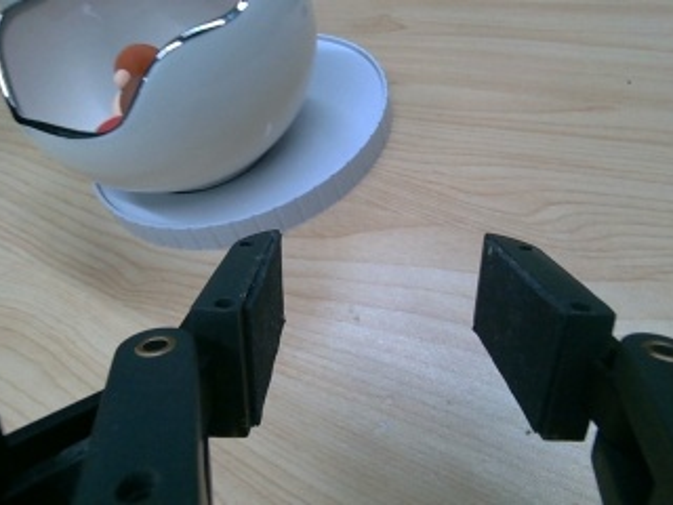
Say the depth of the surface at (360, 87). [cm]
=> The camera is 24.7 centimetres from the surface at (360, 87).
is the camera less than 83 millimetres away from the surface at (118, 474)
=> yep
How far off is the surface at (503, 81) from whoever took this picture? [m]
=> That's 0.248 metres.
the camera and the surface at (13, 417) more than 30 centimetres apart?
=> nope
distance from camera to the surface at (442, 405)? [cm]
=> Close to 15.1 centimetres.
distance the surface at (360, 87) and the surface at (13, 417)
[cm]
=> The distance is about 21.8 centimetres.
